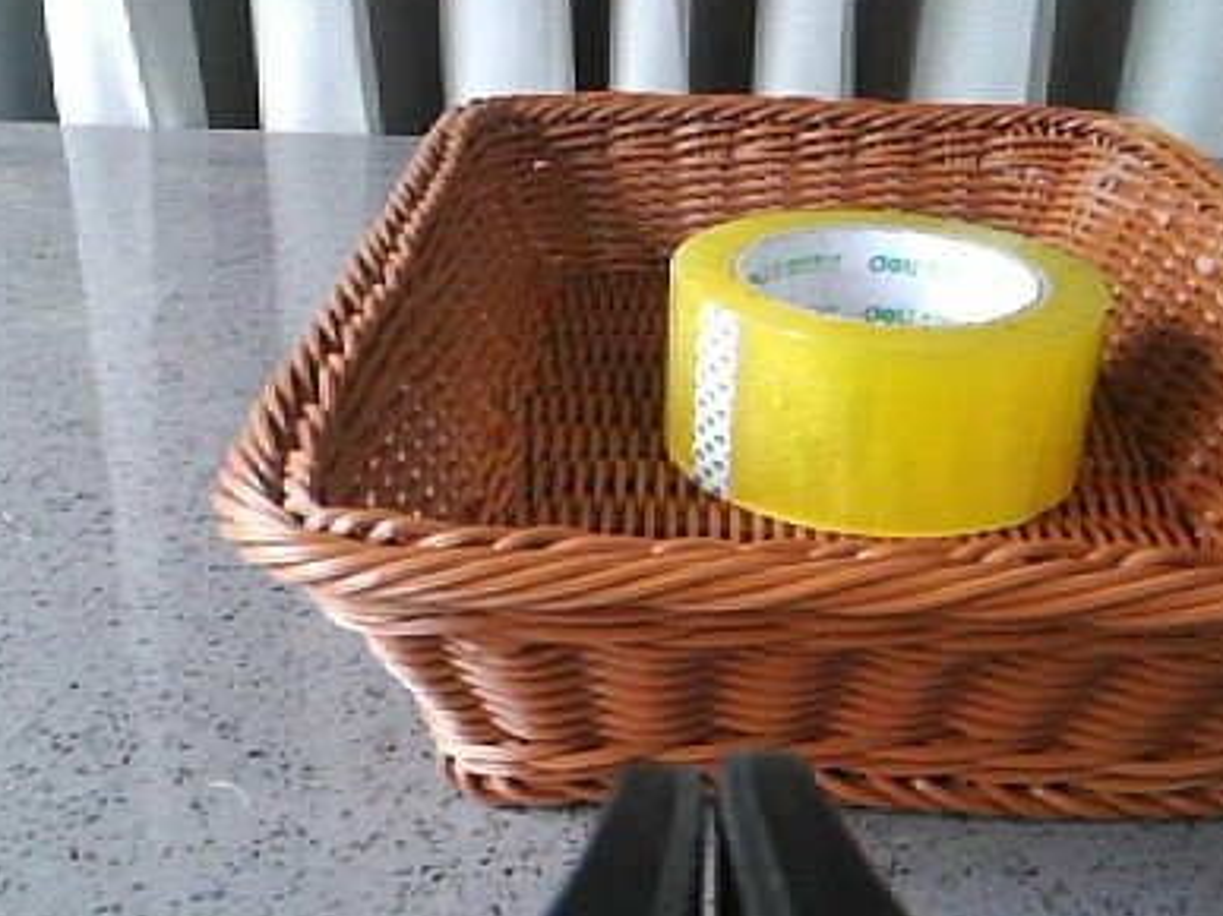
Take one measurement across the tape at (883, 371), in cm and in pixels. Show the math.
Real size ≈ 10.4 cm
Edges: (672, 338), (1090, 407)
Size in pixels = √((1090 - 672)² + (407 - 338)²) = 424 px
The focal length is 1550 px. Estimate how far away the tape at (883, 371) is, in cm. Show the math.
Distance from the camera = focal length · real size / size in pixels = 1550 · 10.4 / 424 = 38.0 cm
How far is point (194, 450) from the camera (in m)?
0.425
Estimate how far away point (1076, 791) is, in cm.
29.1
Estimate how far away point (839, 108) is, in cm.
53.3
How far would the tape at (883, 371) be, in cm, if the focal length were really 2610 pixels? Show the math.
Distance from the camera = focal length · real size / size in pixels = 2610 · 10.4 / 424 = 64.0 cm
